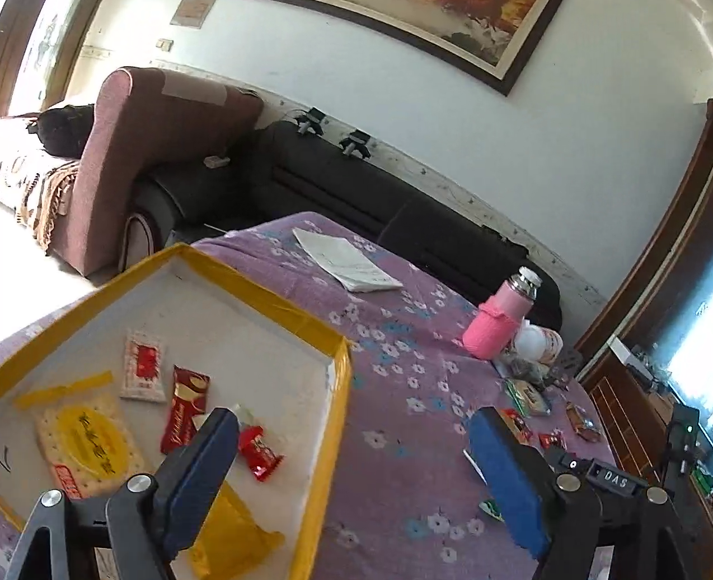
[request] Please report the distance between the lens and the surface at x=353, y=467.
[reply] Roughly 28.1 cm.
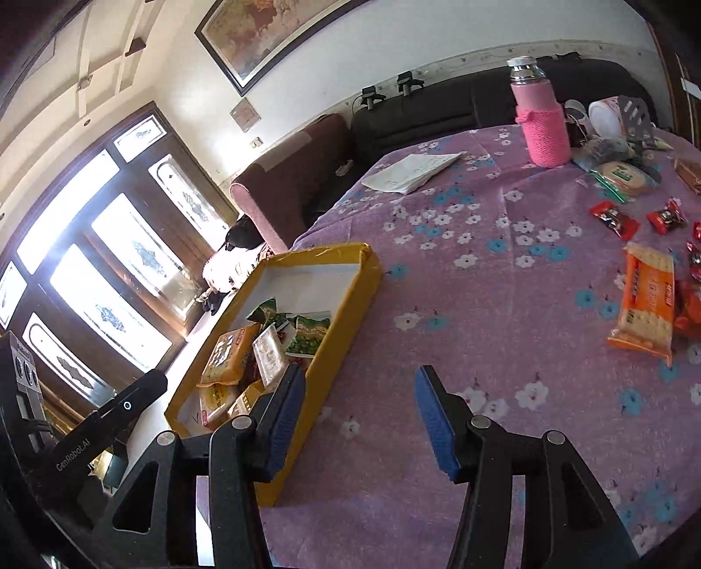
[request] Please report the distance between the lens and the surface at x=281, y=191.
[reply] Roughly 135.9 cm.
